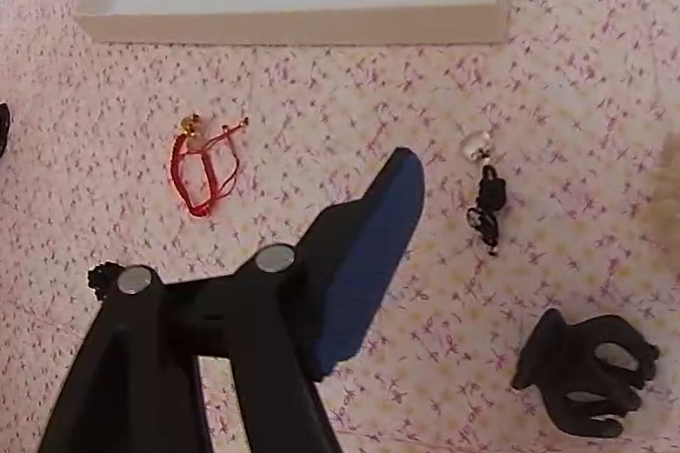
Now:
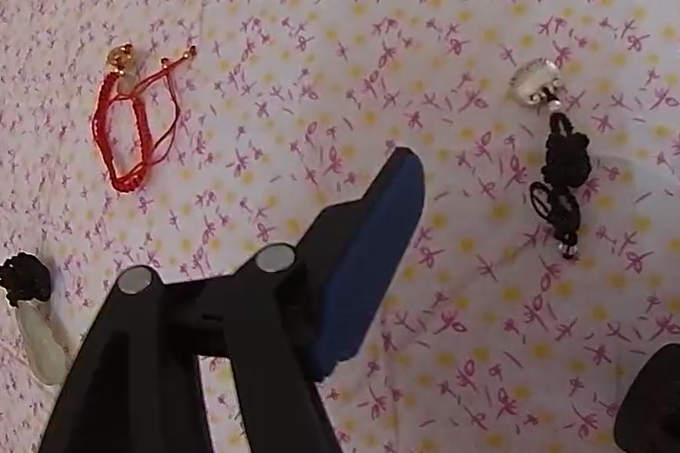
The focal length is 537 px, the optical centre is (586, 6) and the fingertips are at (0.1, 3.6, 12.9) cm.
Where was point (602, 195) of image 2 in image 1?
[514, 216]
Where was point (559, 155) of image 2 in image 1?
[487, 190]
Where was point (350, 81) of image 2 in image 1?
[358, 144]
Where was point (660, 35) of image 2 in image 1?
[558, 114]
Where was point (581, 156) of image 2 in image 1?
[500, 191]
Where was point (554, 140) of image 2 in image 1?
[484, 181]
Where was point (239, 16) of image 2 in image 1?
[278, 97]
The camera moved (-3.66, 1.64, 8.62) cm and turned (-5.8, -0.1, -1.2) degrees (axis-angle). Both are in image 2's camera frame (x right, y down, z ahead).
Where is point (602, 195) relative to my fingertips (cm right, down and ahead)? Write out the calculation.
In image 1: (514, 216)
Lens distortion: too large to triangulate
Depth ≈ 13.9 cm
Right of the camera ≈ 0.4 cm
Down from the camera ≈ 5.1 cm
Offset = (right, down, depth) - fingertips = (0.4, 5.1, 13.9) - (0.1, 3.6, 12.9) = (0.3, 1.5, 1.0) cm
Between the fingers? maybe
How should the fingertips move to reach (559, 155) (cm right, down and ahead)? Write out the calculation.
In image 1: (487, 190)
Lens distortion: too large to triangulate
Depth ≈ 13.9 cm
Right of the camera = (x - centre x) × depth / focal length = (559 - 586) × 13.9 / 537 = -0.7 cm
Down from the camera = (y - centre y) × depth / focal length = (155 - 6) × 13.9 / 537 = 3.9 cm
Offset = (right, down, depth) - fingertips = (-0.7, 3.9, 13.9) - (0.1, 3.6, 12.9) = (-0.8, 0.3, 1.0) cm
Between the fingers? maybe
